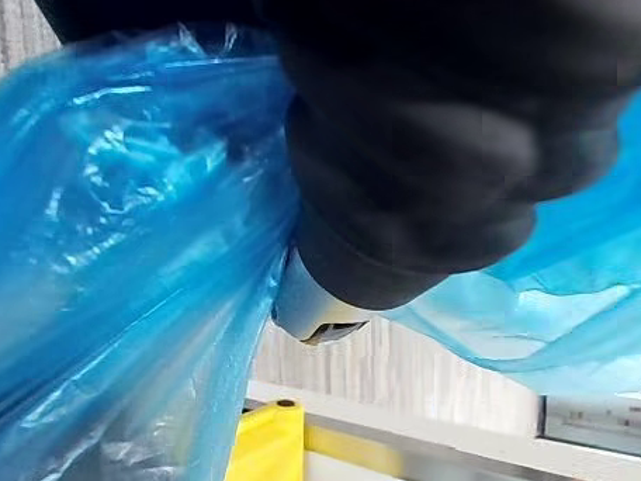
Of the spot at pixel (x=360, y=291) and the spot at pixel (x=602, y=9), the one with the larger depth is the spot at pixel (x=360, y=291).
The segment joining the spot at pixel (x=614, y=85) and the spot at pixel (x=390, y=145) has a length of 29 millimeters.
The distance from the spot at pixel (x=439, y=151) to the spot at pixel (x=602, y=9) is 24 millimeters.
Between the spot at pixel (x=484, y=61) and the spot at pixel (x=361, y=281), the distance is 40 millimeters.
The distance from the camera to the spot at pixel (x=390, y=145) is 67 millimeters.
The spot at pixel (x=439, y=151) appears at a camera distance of 63 millimeters.
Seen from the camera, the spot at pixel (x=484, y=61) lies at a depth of 55 millimeters.
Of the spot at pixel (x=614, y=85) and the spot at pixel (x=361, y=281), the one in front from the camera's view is the spot at pixel (x=614, y=85).
